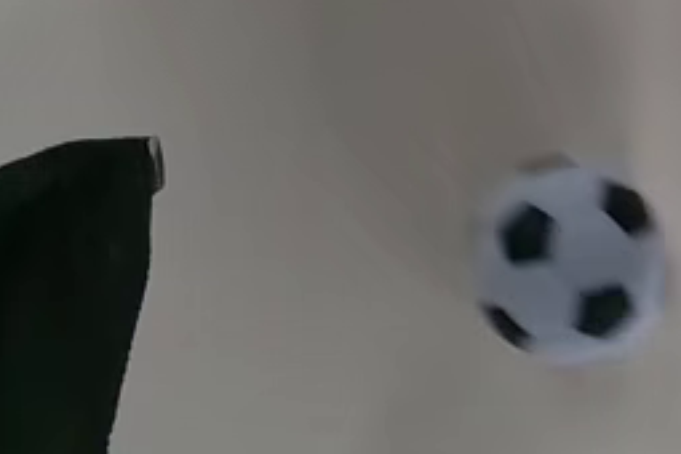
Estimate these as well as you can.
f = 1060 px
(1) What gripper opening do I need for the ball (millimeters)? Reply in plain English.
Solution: About 23 mm.
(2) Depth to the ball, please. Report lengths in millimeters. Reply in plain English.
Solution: Roughly 126 mm from the viewpoint.
